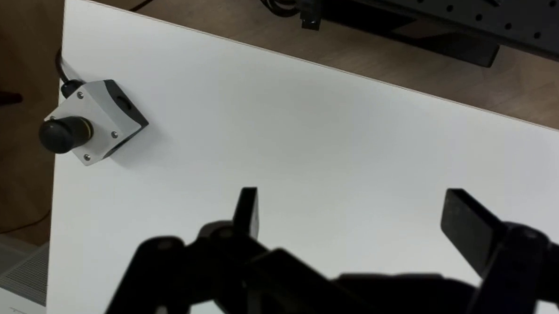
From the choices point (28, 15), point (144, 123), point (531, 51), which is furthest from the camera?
point (28, 15)

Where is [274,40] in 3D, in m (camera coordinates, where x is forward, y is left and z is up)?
(1.145, 0.015, 0.388)

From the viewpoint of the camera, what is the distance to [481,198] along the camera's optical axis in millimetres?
439

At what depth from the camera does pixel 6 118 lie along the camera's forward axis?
1316 millimetres

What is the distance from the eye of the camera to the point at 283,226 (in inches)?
18.91

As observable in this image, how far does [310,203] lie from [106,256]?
0.320 m

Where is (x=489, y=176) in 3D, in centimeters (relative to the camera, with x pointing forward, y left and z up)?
(42.9, -26.5, -2.4)

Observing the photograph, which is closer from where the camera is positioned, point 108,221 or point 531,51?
point 531,51

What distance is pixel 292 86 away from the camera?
16.61 inches

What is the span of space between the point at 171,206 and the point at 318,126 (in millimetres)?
235

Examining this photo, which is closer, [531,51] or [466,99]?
[531,51]

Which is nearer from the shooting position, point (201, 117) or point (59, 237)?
point (201, 117)

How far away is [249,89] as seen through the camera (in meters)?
0.429

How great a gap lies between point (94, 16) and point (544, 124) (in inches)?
51.39

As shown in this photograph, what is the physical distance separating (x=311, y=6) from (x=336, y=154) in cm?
18.4

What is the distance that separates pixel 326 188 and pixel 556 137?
28.3 centimetres

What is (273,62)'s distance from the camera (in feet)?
1.366

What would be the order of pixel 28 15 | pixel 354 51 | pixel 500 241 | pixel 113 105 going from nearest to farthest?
pixel 500 241 → pixel 113 105 → pixel 354 51 → pixel 28 15

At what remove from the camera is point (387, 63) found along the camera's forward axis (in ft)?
3.693

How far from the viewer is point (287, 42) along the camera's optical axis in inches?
44.98

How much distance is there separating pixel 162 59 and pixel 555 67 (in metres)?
1.215

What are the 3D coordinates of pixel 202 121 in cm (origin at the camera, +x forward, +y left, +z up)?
(44.8, 9.9, 4.5)

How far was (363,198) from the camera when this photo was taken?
1.495 ft
